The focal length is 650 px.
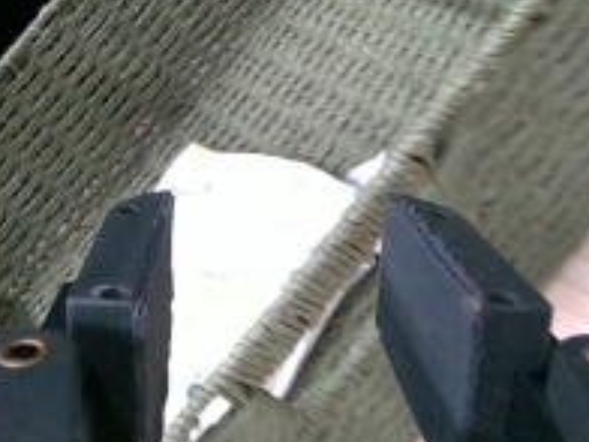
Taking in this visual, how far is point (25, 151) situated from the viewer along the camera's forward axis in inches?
14.84

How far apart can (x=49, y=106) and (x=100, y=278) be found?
0.334 m

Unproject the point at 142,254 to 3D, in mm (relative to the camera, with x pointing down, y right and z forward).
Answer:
(4, -19, 80)

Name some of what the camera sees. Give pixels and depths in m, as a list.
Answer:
- cloth (238, 227): 0.327 m

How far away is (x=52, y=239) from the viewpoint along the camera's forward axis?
0.415 meters

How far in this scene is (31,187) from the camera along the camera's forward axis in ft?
1.276

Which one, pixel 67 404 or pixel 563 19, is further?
pixel 563 19

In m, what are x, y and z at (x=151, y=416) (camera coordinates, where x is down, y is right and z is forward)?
(0.023, -0.017, 0.077)

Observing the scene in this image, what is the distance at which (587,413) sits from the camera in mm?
66

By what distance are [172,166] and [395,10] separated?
15.9 centimetres

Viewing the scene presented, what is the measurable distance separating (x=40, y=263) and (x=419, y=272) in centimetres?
37.6

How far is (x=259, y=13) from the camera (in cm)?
43.9

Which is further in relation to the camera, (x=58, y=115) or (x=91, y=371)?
(x=58, y=115)

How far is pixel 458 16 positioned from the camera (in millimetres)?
358

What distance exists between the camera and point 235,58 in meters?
0.437

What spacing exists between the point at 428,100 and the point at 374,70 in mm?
42

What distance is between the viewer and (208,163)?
357mm

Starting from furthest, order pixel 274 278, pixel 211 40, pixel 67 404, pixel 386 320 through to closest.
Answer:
pixel 211 40
pixel 274 278
pixel 386 320
pixel 67 404
